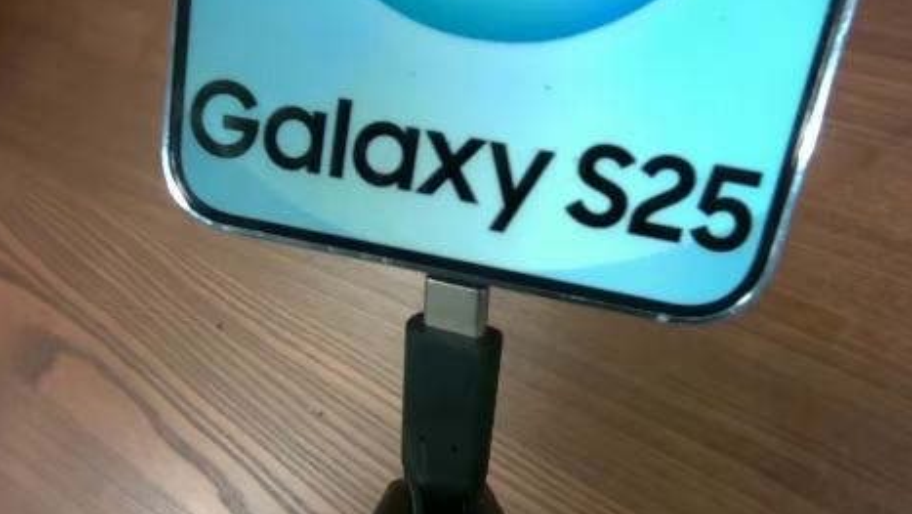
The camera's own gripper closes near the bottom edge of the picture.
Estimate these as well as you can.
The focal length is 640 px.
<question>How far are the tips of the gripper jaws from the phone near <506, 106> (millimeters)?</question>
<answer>About 60 millimeters.</answer>
